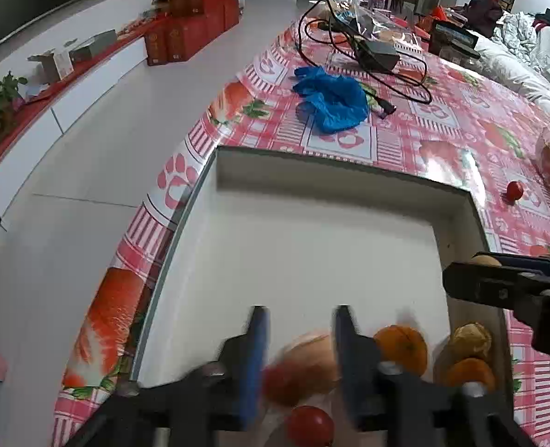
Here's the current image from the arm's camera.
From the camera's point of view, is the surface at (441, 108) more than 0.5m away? no
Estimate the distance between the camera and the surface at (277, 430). 0.122m
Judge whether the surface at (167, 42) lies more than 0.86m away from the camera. yes
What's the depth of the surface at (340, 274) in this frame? 0.182m
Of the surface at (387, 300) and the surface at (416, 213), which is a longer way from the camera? the surface at (416, 213)
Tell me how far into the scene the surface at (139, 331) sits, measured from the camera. 0.154m
